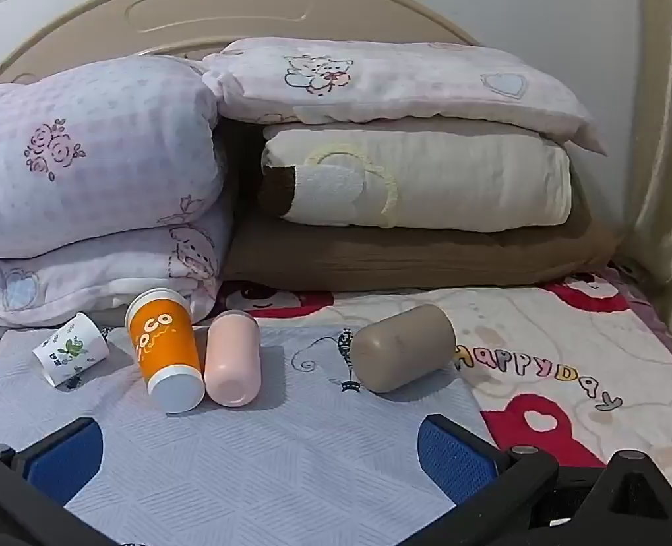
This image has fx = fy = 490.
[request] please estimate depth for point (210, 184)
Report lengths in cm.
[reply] Approximately 61.8 cm.
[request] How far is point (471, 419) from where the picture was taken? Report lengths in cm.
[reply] Approximately 48.7 cm.
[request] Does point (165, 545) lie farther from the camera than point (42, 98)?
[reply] Nope.
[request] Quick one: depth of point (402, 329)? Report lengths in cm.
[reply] Approximately 51.0 cm.
